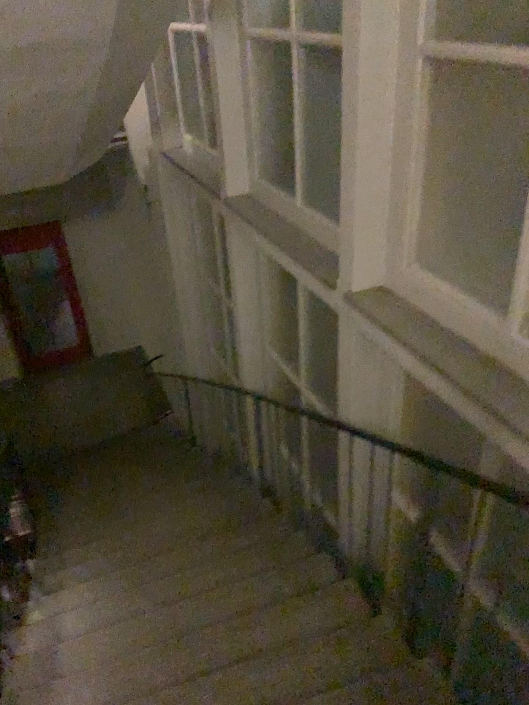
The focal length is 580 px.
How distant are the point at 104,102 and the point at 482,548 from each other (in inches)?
135

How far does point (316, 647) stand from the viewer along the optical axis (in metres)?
2.34

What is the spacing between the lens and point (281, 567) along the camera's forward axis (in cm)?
309

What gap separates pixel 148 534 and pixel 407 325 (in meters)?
2.49

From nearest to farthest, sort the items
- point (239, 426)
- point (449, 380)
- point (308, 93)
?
1. point (449, 380)
2. point (308, 93)
3. point (239, 426)

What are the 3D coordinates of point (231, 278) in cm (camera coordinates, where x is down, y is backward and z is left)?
(-50, -439, 24)

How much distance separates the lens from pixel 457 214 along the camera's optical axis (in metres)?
2.15

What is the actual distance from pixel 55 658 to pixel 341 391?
1.81m

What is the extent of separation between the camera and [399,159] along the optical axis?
2314 millimetres

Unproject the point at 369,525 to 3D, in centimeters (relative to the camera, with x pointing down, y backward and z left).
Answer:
(101, -326, -59)

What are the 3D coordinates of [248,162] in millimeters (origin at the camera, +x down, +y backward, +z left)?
(-1202, -3852, 101)

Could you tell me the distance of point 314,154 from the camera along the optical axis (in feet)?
9.71

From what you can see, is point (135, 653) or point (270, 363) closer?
point (135, 653)

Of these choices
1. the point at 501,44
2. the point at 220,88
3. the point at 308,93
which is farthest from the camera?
the point at 220,88

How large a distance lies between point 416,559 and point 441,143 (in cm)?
155

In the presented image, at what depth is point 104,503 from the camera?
15.8ft

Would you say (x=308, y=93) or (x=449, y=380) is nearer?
(x=449, y=380)

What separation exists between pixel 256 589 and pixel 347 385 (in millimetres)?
1117

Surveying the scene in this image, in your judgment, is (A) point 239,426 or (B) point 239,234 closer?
(B) point 239,234

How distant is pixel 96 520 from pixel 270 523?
1.52m

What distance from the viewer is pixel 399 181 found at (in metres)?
2.36

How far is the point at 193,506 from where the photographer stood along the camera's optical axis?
171 inches

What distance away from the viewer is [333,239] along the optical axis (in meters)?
3.06
